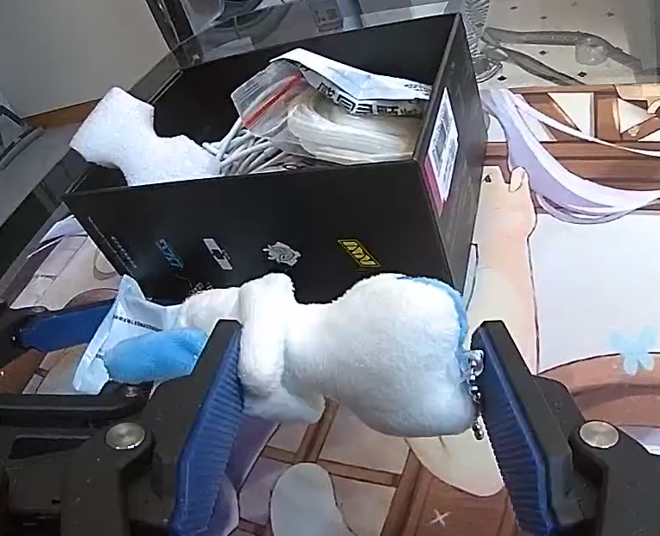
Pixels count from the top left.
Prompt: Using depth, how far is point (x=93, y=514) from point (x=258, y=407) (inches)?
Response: Around 2.3 in

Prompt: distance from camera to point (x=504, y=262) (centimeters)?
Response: Around 21.1 cm

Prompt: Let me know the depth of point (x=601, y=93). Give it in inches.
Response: Around 10.4 in

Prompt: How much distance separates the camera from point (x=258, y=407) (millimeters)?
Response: Around 120 mm

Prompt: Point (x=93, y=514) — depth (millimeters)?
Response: Around 63 mm

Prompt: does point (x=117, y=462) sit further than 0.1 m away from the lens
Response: Nope

